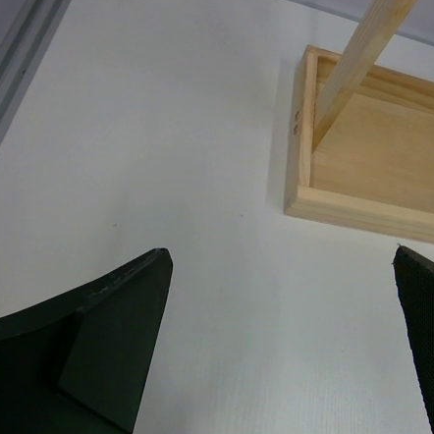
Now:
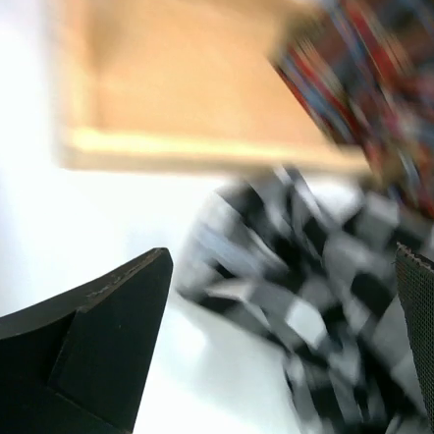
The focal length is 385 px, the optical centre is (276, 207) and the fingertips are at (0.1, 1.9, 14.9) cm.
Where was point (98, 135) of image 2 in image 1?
[310, 191]
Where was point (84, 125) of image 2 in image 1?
[303, 184]
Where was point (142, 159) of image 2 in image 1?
[337, 214]
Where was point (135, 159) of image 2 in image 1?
[333, 212]
